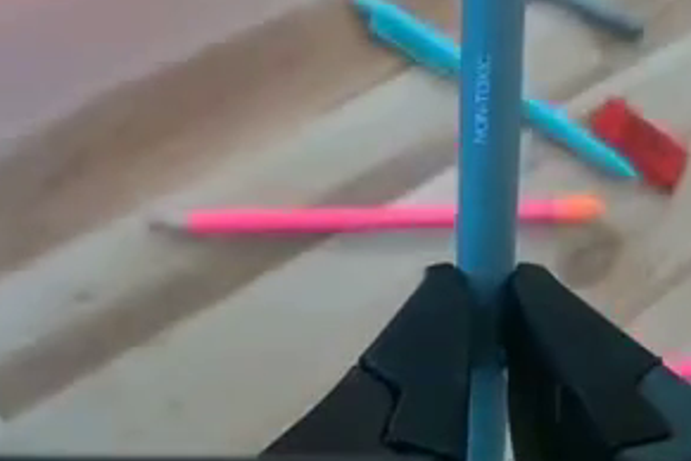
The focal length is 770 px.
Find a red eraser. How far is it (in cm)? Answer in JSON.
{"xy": [639, 143], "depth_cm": 34.6}
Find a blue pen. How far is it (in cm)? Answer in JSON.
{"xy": [487, 143], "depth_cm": 9.6}
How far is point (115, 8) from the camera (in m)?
0.294
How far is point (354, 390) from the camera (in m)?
0.069
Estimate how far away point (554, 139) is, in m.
0.337
